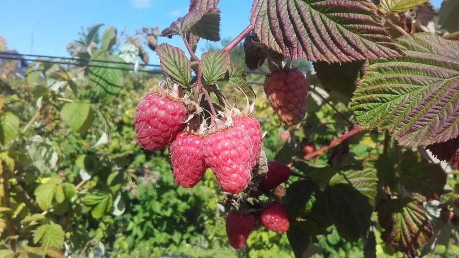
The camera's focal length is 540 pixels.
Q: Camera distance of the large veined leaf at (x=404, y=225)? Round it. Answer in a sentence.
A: The camera sees the large veined leaf at (x=404, y=225) at a depth of 28 centimeters.
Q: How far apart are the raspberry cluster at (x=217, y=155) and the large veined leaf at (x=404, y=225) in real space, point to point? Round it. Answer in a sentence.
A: The real-world distance between the raspberry cluster at (x=217, y=155) and the large veined leaf at (x=404, y=225) is approximately 14 centimeters.
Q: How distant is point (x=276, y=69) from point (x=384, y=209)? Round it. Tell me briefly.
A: Point (x=384, y=209) and point (x=276, y=69) sit about 12 centimeters from each other.
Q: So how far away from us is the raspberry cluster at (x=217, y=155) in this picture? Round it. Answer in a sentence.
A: By my estimate, the raspberry cluster at (x=217, y=155) is 18 centimeters from the camera.
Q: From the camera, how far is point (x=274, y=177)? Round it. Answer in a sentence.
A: From where the picture was taken, point (x=274, y=177) is about 25 centimeters away.
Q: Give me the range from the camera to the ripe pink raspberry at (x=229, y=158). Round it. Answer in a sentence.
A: The distance from the camera to the ripe pink raspberry at (x=229, y=158) comes out to 18 centimeters.
